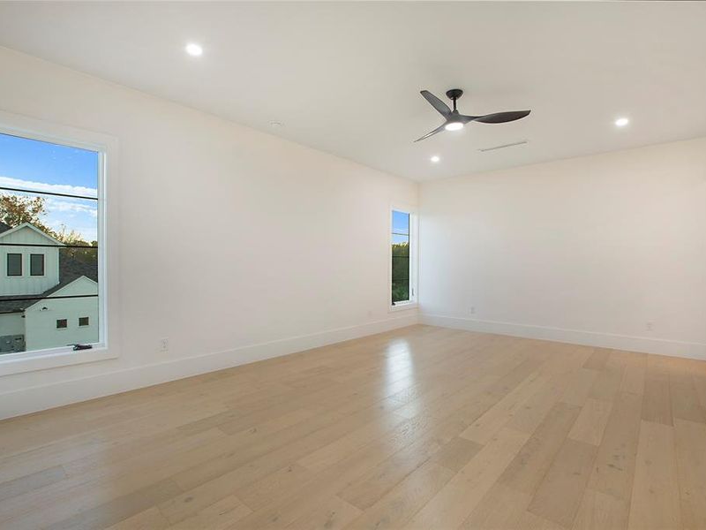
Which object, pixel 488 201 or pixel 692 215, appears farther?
pixel 488 201

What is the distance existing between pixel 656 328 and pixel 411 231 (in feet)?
14.0

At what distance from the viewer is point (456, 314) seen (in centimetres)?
685

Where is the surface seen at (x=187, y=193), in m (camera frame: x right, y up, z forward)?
(-1.84, 0.80, 3.89)

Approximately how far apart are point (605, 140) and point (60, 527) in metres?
6.43

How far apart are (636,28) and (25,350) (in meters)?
5.45

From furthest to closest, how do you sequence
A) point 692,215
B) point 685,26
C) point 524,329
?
1. point 524,329
2. point 692,215
3. point 685,26

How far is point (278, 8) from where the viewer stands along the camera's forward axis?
235 centimetres

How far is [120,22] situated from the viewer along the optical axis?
2.50 metres

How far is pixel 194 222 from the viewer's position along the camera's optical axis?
3.96 m

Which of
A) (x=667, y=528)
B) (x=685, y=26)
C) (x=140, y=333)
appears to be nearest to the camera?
(x=667, y=528)

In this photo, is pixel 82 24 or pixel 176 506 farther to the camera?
pixel 82 24

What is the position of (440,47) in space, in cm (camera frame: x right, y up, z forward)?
(69, 170, 274)

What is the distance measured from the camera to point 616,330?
5.22 m

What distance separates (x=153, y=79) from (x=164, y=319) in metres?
2.35

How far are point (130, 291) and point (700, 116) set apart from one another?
6.44 meters

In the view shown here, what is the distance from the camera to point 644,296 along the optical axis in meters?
5.02

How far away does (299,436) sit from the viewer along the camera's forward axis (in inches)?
101

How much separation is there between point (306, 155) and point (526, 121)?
2923mm

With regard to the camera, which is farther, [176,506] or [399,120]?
[399,120]

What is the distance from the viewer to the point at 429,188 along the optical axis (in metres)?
7.27

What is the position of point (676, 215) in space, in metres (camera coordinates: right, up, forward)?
(4.46, 0.68, 4.80)

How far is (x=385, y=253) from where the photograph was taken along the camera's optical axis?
6584mm
